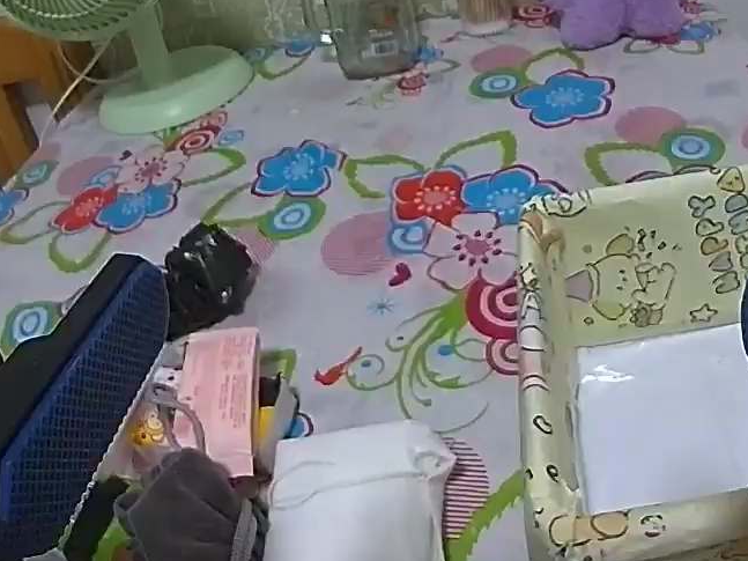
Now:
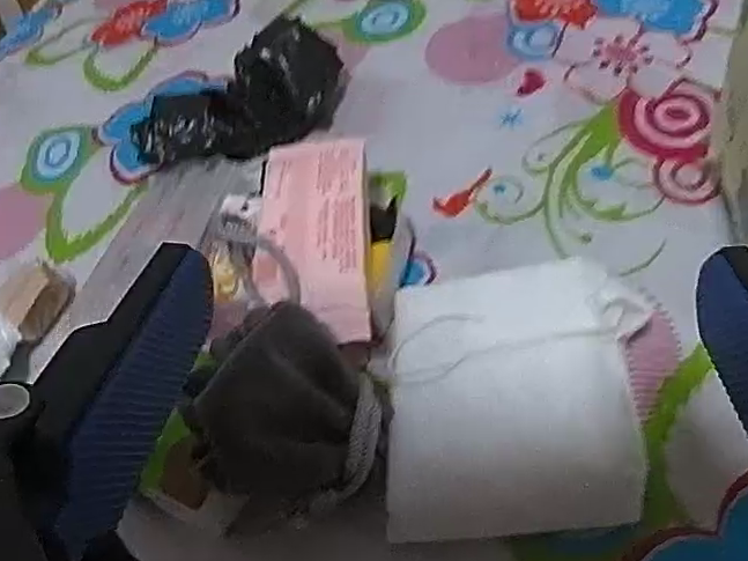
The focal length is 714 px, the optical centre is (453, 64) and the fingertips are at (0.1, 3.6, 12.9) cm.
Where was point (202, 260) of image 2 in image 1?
[139, 410]
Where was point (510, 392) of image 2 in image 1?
[347, 515]
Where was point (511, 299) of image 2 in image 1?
[355, 449]
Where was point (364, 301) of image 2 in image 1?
[249, 449]
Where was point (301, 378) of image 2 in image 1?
[200, 501]
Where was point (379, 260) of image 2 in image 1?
[264, 420]
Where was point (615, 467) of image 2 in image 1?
out of view
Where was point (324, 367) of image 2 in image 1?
[217, 494]
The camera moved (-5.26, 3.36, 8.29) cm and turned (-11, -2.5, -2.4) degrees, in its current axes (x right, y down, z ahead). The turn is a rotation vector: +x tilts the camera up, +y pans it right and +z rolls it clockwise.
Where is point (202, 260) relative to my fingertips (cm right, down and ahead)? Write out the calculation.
Same point in image 1: (139, 410)
Lens distortion: too large to triangulate
Depth ≈ 11.2 cm
Right of the camera ≈ -4.2 cm
Down from the camera ≈ 3.3 cm
Offset = (right, down, depth) - fingertips = (-4.2, 3.3, 11.2) - (0.1, 3.6, 12.9) = (-4.3, -0.3, -1.7) cm
Between the fingers? maybe
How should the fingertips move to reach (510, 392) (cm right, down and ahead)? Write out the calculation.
Same point in image 1: (347, 515)
Lens distortion: too large to triangulate
Depth ≈ 18.5 cm
Right of the camera ≈ 1.6 cm
Down from the camera ≈ 9.2 cm
Offset = (right, down, depth) - fingertips = (1.6, 9.2, 18.5) - (0.1, 3.6, 12.9) = (1.5, 5.6, 5.6) cm
Between the fingers? no
